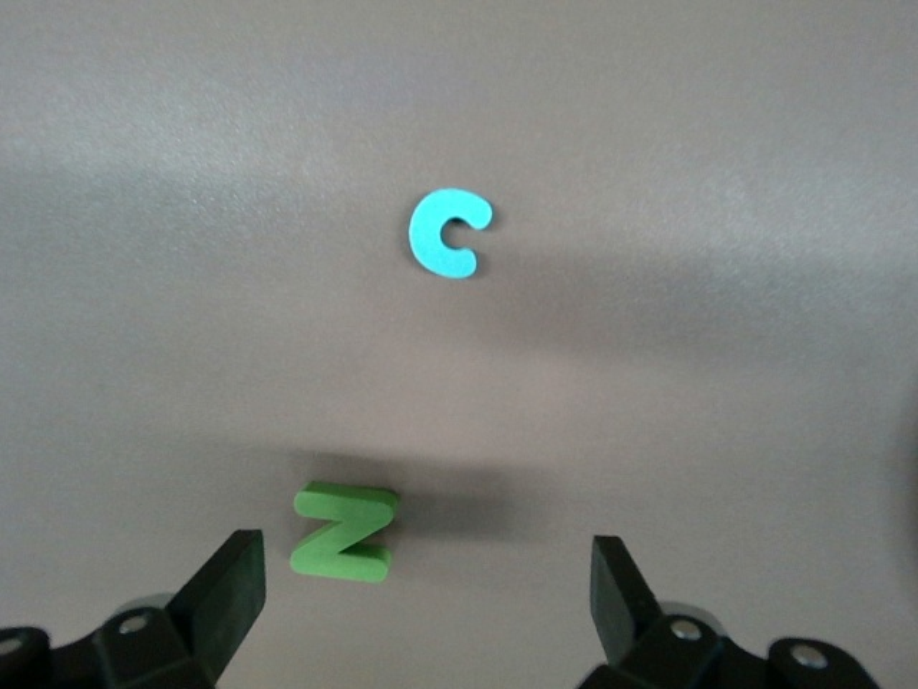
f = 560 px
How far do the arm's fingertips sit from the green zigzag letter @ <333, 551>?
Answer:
The gap is 1.4 in.
